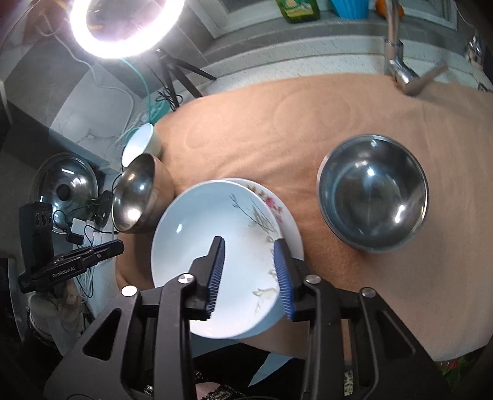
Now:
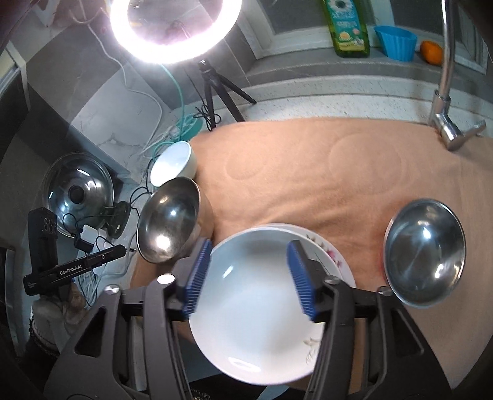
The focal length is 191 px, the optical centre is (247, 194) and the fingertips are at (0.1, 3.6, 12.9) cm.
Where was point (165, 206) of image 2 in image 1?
[134, 182]
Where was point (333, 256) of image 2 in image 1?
[273, 202]
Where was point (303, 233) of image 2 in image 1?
[243, 184]
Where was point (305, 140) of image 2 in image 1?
[254, 103]
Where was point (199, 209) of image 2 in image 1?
[154, 176]
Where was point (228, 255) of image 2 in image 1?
[179, 212]
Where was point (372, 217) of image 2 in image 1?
[316, 163]
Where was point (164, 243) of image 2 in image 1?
[136, 215]
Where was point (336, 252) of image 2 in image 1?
[276, 199]
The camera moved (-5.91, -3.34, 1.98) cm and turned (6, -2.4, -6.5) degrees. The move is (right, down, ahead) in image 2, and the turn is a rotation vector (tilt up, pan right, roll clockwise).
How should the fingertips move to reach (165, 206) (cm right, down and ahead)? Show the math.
Same point in image 1: (134, 182)
Lens distortion: too large to triangulate
Depth ≈ 30.7 cm
Right of the camera ≈ -14.1 cm
Down from the camera ≈ 1.9 cm
Offset = (right, down, depth) − fingertips = (-14.1, 1.9, 30.7) − (0.1, 3.6, 12.9) = (-14.2, -1.7, 17.8) cm
Would the fingertips close on that exact spot? no
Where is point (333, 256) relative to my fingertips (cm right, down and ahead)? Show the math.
Same point in image 1: (273, 202)
Lens distortion: too large to triangulate
Depth ≈ 18.5 cm
Right of the camera ≈ 9.4 cm
Down from the camera ≈ 6.7 cm
Offset = (right, down, depth) − fingertips = (9.4, 6.7, 18.5) − (0.1, 3.6, 12.9) = (9.3, 3.1, 5.6) cm
Would the fingertips close on that exact spot? no
